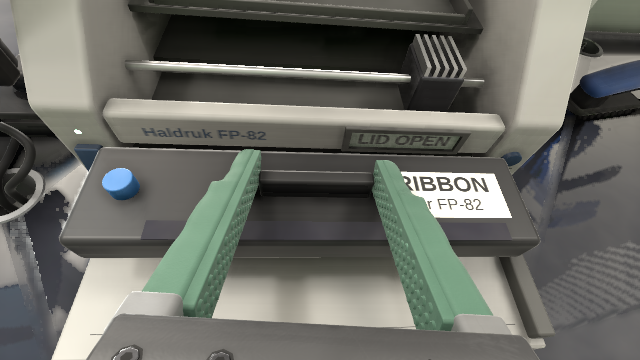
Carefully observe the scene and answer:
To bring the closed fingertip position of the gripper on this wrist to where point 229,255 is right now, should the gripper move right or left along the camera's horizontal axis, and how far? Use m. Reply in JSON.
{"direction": "left", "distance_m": 0.030}

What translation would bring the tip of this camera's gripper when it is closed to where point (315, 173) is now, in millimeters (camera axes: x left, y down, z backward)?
(1, 3, 8)

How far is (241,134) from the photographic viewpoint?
0.231m

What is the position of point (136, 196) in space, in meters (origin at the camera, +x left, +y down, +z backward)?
(0.095, 0.009, -0.162)

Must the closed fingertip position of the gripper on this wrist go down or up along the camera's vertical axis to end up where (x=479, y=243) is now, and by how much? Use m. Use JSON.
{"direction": "down", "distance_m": 0.040}

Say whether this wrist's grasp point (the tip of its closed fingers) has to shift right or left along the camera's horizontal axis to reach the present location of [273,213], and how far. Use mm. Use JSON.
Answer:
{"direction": "left", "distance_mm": 23}

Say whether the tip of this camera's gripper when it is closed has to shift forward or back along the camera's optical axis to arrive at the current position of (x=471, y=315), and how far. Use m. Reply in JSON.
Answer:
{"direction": "back", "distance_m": 0.091}

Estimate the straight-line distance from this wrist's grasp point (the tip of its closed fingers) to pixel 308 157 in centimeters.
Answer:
2.0

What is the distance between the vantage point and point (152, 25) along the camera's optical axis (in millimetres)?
287

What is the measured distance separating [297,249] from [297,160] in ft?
0.172

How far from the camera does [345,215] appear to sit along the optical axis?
0.167 metres

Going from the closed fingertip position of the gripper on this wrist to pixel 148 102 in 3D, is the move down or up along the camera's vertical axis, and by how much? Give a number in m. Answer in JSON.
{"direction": "up", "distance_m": 0.049}

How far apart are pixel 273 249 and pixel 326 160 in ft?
0.198

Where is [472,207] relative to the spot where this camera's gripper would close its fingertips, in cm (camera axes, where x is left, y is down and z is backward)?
(-8.7, 2.1, -0.8)

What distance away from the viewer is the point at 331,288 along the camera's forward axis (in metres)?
0.206

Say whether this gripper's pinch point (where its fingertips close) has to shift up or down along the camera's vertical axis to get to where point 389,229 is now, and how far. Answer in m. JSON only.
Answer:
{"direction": "down", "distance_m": 0.026}

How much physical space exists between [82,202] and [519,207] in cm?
23.6

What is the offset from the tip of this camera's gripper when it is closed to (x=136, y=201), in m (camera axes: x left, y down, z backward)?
(0.093, 0.017, 0.008)

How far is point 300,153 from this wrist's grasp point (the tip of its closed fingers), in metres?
0.024

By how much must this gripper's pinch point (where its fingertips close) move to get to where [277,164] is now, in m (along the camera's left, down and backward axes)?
(0.023, -0.003, -0.013)
